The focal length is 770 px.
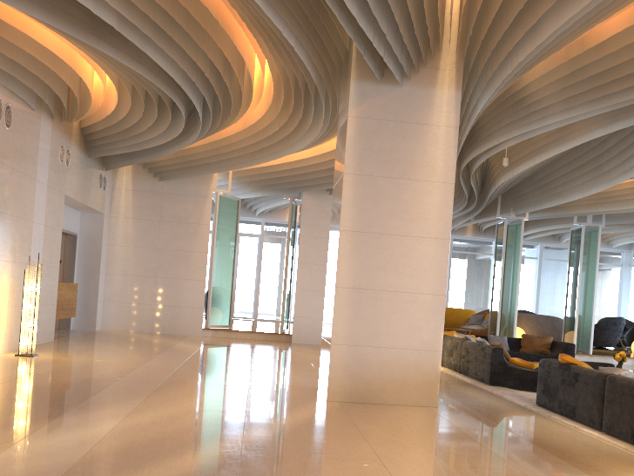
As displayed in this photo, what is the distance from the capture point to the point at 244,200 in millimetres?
23638

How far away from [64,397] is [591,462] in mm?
4813

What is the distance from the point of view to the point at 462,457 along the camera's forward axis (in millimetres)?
5705

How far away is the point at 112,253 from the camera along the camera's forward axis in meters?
18.0

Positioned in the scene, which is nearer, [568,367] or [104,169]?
[568,367]

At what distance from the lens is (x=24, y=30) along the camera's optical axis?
30.6 feet

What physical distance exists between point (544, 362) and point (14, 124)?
783cm

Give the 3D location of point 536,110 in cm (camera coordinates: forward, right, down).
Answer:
(985, 280, -162)

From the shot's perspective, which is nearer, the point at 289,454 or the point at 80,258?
the point at 289,454

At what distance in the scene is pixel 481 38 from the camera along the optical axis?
767 cm

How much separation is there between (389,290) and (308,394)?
155 cm

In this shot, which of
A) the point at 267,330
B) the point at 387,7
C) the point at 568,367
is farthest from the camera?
the point at 267,330

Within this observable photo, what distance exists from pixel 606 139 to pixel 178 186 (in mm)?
9819

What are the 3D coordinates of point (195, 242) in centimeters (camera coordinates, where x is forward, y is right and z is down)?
(1817, -282, 12)

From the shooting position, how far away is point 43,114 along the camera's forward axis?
12.5 meters

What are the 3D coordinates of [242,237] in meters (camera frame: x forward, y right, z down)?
(25.65, -2.44, 0.00)

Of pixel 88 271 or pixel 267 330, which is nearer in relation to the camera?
pixel 88 271

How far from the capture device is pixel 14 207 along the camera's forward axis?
11.3 metres

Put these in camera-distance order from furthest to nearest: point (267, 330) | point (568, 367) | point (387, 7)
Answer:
point (267, 330) > point (568, 367) > point (387, 7)

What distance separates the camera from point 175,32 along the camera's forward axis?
27.1 ft

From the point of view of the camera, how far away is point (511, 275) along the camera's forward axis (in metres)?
19.1

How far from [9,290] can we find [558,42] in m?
8.12

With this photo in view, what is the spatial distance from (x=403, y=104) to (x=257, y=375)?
4207mm
